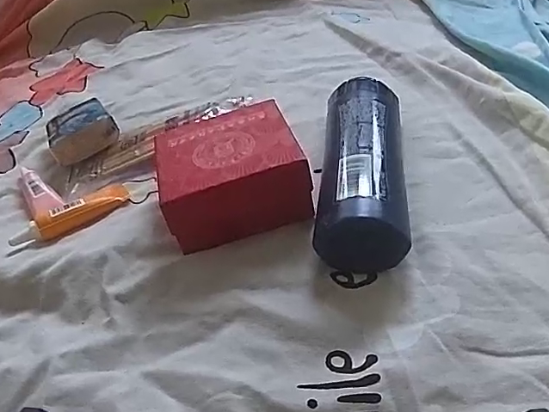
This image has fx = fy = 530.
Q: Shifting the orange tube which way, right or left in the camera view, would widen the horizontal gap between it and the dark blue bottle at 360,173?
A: Left.
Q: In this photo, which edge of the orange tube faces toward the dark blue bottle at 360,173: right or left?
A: Right.
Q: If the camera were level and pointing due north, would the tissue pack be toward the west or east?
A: West.
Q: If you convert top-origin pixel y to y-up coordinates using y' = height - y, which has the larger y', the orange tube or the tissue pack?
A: The tissue pack.
